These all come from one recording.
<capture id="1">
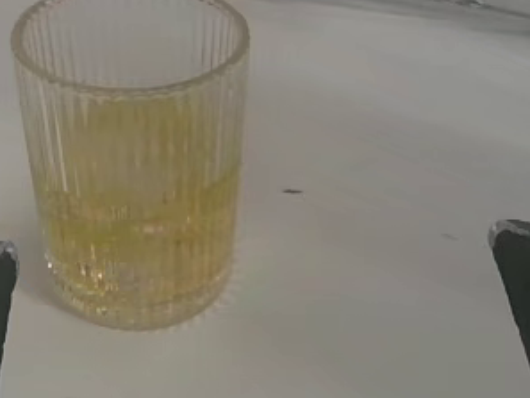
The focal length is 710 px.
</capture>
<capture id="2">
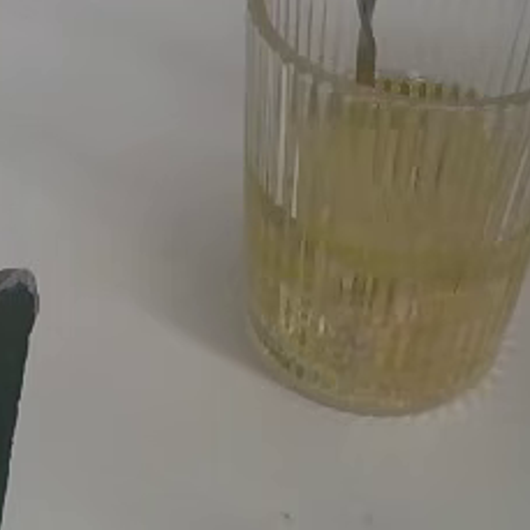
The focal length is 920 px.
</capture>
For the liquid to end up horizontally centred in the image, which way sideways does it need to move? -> left
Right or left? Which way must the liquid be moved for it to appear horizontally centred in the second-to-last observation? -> right
